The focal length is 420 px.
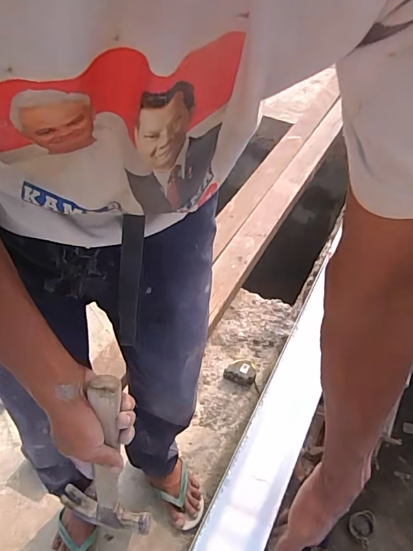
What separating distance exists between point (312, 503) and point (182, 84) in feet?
1.403

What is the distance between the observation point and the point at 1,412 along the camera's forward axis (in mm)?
1223

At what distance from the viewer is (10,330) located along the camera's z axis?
397 millimetres

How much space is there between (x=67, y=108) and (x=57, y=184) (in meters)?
0.113

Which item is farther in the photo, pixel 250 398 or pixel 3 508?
pixel 250 398

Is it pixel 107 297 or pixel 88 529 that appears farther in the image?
pixel 88 529

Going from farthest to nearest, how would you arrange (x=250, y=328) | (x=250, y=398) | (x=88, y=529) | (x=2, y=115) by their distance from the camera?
(x=250, y=328) > (x=250, y=398) > (x=88, y=529) > (x=2, y=115)

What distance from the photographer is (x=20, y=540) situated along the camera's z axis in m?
0.955

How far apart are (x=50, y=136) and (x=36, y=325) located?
204mm

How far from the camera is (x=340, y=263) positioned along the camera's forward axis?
348 millimetres

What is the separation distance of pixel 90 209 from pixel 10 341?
5.90 inches

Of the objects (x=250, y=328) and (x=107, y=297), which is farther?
(x=250, y=328)

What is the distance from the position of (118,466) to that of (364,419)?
284 millimetres

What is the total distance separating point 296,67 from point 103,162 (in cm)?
15.5

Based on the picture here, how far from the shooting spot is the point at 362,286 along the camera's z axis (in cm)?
33.4

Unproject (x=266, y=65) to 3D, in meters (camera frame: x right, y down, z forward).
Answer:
(0.032, -0.110, 0.251)

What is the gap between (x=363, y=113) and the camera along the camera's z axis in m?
0.256

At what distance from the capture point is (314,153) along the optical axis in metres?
2.126

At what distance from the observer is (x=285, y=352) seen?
0.666 metres

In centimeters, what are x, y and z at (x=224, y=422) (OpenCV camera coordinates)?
(5.5, 45.2, 124.1)

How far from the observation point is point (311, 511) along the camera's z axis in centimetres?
44.6

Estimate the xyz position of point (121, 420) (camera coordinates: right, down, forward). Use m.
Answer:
(-0.095, 0.164, 0.454)

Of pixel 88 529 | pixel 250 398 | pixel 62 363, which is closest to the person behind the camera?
pixel 62 363
